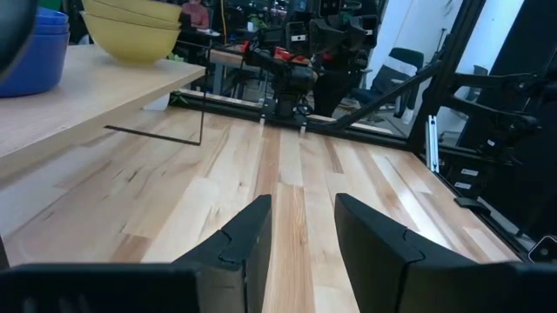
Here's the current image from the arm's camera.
Is the blue bowl located at (36, 76) further left than the gripper is? True or false? true
gripper pushed 10 in where it points... still short of the blue bowl located at (36, 76)? True or false? false
